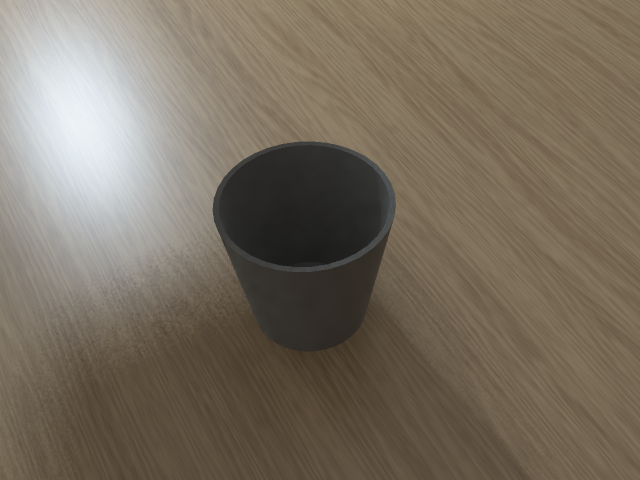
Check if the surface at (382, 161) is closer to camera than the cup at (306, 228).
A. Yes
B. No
B
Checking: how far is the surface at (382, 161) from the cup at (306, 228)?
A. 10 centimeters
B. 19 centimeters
A
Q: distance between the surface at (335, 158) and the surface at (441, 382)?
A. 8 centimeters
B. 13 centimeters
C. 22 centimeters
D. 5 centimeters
B
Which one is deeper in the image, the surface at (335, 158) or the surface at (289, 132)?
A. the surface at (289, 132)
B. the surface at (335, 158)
A
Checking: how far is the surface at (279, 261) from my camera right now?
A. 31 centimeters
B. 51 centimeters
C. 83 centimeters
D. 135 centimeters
B
